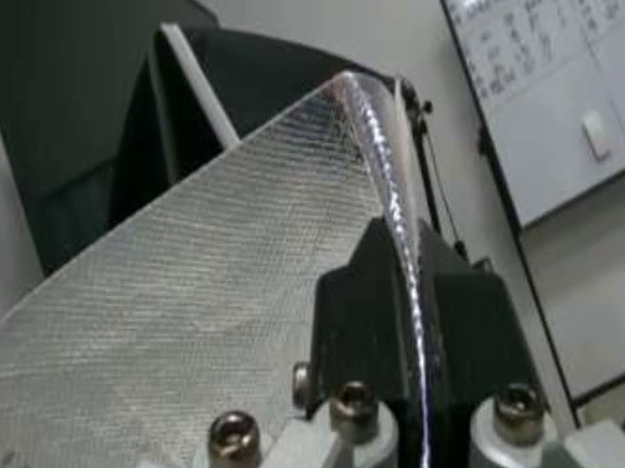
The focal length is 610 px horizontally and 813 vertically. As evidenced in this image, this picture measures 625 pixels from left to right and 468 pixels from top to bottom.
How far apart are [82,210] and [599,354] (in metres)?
2.358

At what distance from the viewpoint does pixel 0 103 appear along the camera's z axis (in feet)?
2.470

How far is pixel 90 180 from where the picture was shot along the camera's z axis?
35.43 inches

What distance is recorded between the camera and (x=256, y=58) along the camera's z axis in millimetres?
1269

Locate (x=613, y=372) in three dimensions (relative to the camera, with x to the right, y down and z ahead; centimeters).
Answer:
(130.9, 45.0, 256.9)

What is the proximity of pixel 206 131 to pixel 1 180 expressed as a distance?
0.396 m

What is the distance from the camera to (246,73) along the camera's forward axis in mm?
1261

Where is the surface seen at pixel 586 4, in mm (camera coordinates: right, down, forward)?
(1015, -634, 2185)

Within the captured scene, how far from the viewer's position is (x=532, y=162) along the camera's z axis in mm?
2263

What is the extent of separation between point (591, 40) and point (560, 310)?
2.927ft

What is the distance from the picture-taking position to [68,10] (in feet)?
3.105

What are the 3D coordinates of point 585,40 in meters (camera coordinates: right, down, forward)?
(1.013, -0.535, 2.193)

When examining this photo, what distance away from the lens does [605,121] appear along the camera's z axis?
86.30 inches

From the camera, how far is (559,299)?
2.605 m

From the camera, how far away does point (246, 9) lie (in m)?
2.868

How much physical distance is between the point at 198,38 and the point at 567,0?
60.82 inches
